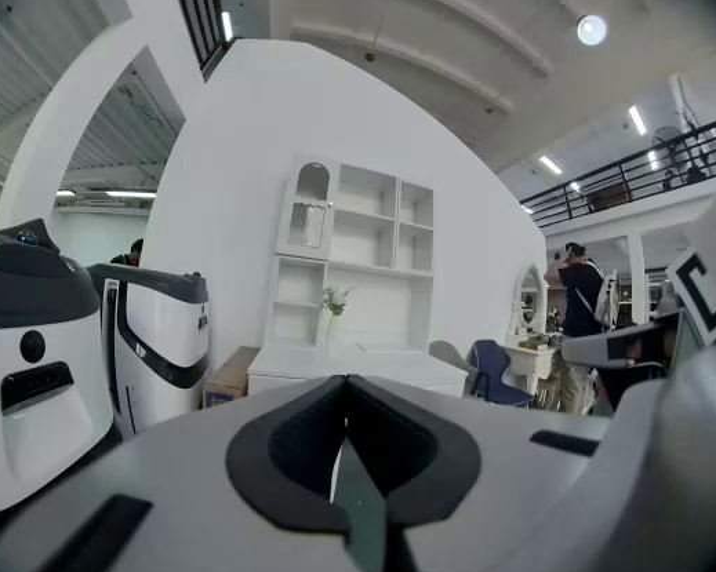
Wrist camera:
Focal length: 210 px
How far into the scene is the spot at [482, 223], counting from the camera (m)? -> Somewhere near 1.852 m.
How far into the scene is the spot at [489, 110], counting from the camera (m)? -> Somewhere near 3.854 m.
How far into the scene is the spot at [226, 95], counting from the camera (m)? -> Somewhere near 1.183 m.
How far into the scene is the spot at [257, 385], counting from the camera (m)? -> Somewhere near 0.684 m.
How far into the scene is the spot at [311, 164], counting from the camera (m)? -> Somewhere near 1.127 m.
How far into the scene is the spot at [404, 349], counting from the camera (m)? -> Somewhere near 1.374 m.
